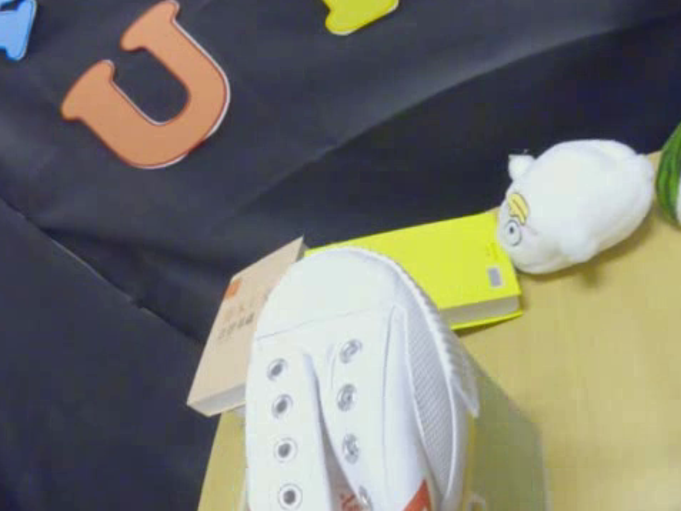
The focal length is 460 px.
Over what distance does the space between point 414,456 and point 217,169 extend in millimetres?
778

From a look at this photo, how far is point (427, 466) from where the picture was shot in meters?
0.119

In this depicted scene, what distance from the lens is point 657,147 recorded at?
0.627 metres

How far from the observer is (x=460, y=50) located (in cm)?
62.7

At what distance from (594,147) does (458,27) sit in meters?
0.326

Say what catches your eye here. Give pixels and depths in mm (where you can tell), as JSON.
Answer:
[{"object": "white canvas shoe", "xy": [346, 413]}, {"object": "tan card", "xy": [240, 330], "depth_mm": 619}, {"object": "white plush toy", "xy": [576, 201], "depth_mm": 426}, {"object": "yellow book", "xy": [460, 266], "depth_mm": 519}]

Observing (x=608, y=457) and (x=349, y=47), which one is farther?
(x=349, y=47)

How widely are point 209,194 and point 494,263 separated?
559mm

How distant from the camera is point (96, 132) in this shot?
2.579 feet

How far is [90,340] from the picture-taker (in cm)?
90.8

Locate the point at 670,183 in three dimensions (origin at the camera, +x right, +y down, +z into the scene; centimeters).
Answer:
(34.2, -11.2, 40.1)

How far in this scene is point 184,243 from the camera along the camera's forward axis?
2.980 feet

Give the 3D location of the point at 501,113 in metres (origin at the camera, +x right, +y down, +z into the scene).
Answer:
(0.237, -0.271, 0.670)

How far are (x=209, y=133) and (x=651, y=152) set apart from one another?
752mm

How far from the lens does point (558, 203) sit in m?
0.438

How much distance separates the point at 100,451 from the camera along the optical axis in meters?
0.827

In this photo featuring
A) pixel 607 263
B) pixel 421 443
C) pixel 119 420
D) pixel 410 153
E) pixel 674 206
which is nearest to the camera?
pixel 421 443

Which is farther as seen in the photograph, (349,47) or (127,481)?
(127,481)
